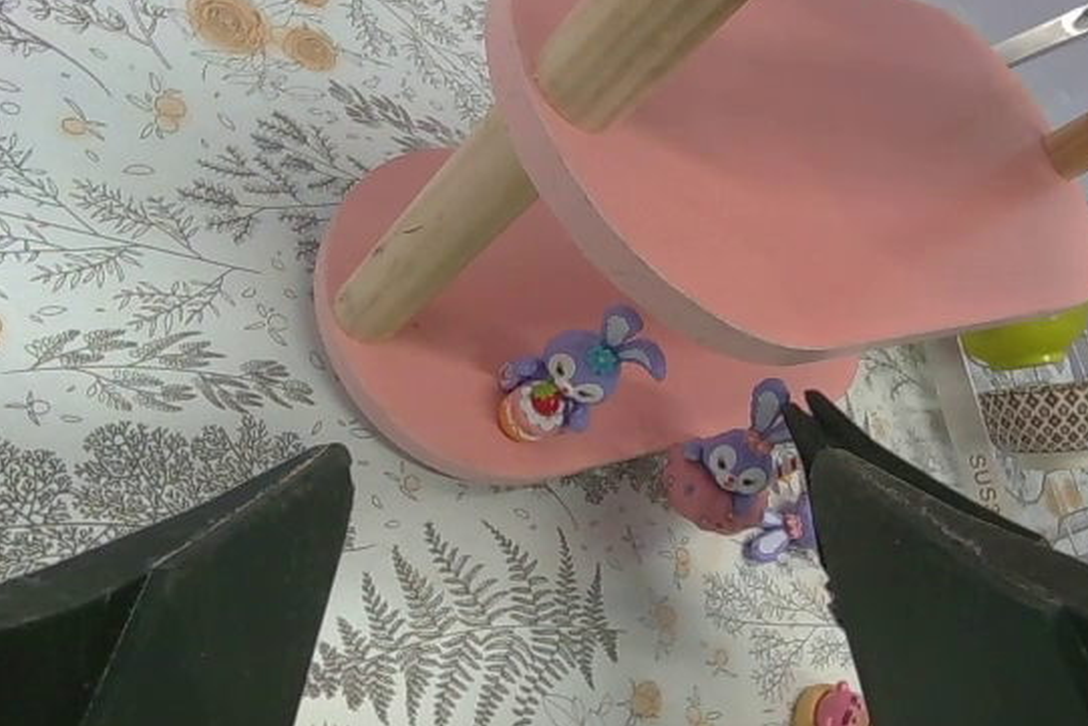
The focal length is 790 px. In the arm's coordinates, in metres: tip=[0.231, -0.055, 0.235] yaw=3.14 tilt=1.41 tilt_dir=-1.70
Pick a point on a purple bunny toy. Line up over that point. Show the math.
Purple bunny toy: pixel (552, 387)
Spot straight below the gripper: (257, 626)
Gap right in the image ≈ 0.091 m
Gap up in the image ≈ 0.104 m
Image right, in the arm's axes = (cos(yaw), sin(yaw)) = (cos(3.14), sin(3.14)) = (-1.000, 0.002)
Image up, in the arm's axes = (-sin(yaw), cos(yaw)) = (-0.002, -1.000)
Move = gap right × image right + gap up × image up = 0.091 × (-1.000, 0.002) + 0.104 × (-0.002, -1.000) = (-0.091, -0.104) m
Target = tip + move = (0.231, -0.055) + (-0.091, -0.104) = (0.140, -0.159) m
Length of the move = √((-0.091)² + (-0.104)²) = 0.138 m
Lined up to begin with (within 0.02 m)? 0.138 ≥ 0.02, so no
